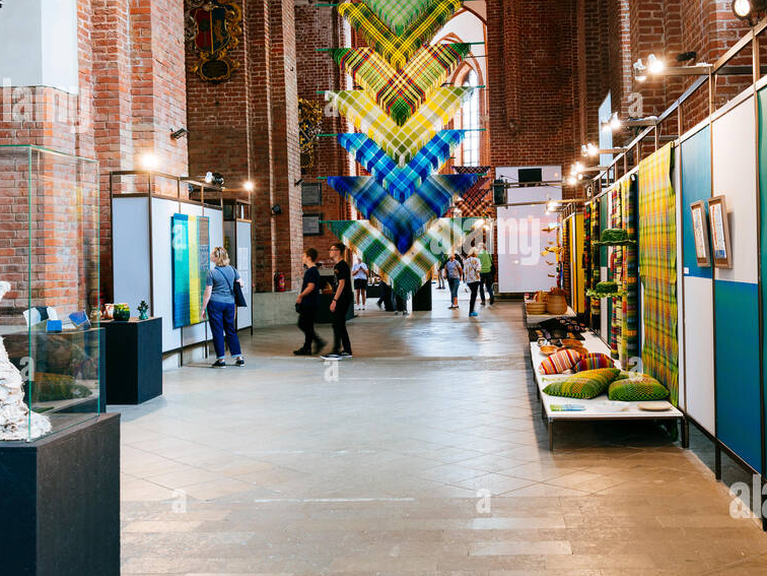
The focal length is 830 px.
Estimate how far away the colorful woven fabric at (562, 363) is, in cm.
703.5
